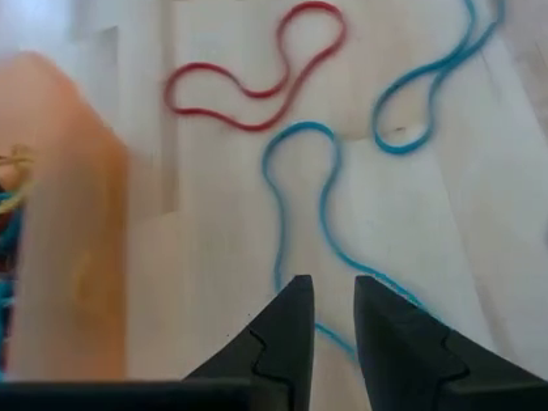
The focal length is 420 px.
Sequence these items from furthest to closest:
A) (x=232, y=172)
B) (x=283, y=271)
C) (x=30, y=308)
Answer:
1. (x=232, y=172)
2. (x=283, y=271)
3. (x=30, y=308)

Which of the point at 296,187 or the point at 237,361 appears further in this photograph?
the point at 296,187

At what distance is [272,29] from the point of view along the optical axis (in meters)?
0.253

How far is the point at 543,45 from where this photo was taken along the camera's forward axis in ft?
0.635

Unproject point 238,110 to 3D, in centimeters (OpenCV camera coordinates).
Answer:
(-1.9, -5.2, 23.8)

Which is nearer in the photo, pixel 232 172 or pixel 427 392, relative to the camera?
pixel 427 392

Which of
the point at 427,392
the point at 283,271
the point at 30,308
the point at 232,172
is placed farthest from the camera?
the point at 232,172

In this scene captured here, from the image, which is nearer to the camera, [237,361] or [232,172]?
[237,361]

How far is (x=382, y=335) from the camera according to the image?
79mm

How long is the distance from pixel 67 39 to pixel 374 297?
0.315 m

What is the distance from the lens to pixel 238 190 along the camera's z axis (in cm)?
21.9

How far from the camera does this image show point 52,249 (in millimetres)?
174

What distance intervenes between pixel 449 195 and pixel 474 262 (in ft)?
0.102

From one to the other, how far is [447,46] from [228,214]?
5.46 inches

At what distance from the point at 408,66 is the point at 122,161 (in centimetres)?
16.5

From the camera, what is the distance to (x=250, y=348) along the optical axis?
6.7 centimetres

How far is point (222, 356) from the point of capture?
6.4 cm

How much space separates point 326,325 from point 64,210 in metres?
0.123

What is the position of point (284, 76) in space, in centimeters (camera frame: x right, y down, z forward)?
(0.6, -7.1, 23.7)

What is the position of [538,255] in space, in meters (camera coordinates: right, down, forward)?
(0.105, 0.020, 0.161)

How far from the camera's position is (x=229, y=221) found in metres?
0.214

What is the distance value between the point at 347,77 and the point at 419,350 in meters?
0.182

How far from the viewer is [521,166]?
176 mm
